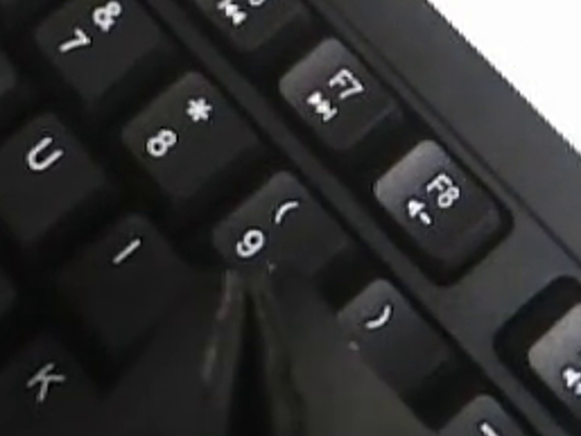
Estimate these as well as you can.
Is the spot at (14, 342) nearer the camera than the spot at (505, 21) is?
Yep
Tell me how far into the scene the spot at (308, 251) sits, measured from the camera.
6.0 inches
What's the distance between the spot at (14, 342) and the spot at (337, 53)?
2.3 inches
Can you tell how far the spot at (383, 25) is from the camera?
6.1 inches
Looking at this photo, what's the depth of the spot at (3, 163)?
5.9 inches
Please tell me the depth of the spot at (419, 276) as seen from the camera.
6.0 inches
need distance the spot at (505, 21) to the spot at (308, 251)
2.1 inches
distance camera the spot at (337, 53)
6.0 inches
